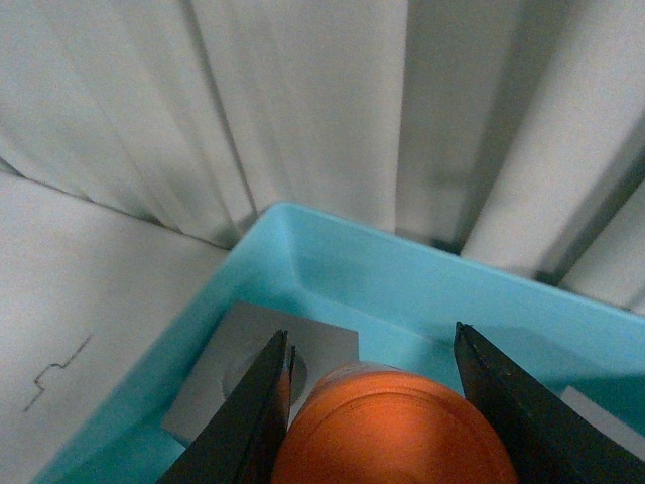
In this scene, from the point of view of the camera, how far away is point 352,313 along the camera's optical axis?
0.358 metres

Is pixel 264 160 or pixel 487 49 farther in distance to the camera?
pixel 264 160

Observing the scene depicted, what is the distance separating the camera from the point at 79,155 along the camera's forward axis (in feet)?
1.229

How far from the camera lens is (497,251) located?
0.247 meters

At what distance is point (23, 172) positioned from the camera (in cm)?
47.0

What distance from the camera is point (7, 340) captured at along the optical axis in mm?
357

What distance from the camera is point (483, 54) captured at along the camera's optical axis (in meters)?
0.182

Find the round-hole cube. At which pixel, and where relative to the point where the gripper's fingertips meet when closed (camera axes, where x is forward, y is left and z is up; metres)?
(230, 350), offset (0.151, 0.066, -0.042)

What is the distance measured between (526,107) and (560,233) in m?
0.090

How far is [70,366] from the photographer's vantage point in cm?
33.8

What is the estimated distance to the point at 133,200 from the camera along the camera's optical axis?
16.05 inches

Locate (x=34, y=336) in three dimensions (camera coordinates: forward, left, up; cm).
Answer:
(35.8, 26.0, -8.0)

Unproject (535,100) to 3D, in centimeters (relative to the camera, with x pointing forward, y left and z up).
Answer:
(16.2, -8.6, 6.0)

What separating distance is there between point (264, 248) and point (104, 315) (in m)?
0.176

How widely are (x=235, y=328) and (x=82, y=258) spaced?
24.4 centimetres

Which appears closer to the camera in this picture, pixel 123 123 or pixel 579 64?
pixel 579 64

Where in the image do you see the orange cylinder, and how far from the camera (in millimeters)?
(388, 429), 69 millimeters

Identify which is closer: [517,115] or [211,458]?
[211,458]

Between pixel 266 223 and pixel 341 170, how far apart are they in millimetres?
74
